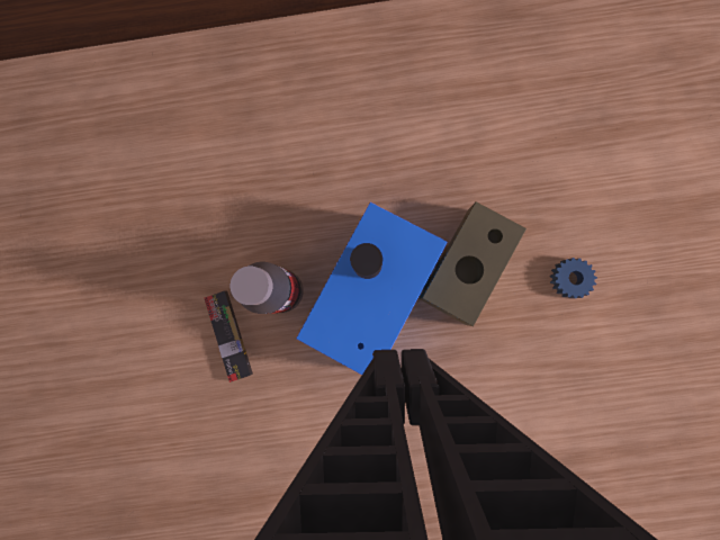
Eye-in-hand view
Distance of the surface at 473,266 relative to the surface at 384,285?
10.9 cm
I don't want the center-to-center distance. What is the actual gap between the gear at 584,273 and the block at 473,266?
4.9 cm
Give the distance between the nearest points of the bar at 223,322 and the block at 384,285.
6.6 cm
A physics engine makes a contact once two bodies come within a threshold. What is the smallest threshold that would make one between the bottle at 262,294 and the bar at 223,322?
3.2 cm
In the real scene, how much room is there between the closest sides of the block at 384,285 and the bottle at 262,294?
2.3 cm
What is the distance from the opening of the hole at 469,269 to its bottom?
2.8 cm
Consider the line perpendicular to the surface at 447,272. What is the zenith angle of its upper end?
0°
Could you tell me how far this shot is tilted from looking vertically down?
5°
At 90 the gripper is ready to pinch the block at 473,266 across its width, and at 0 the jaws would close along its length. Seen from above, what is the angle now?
59°
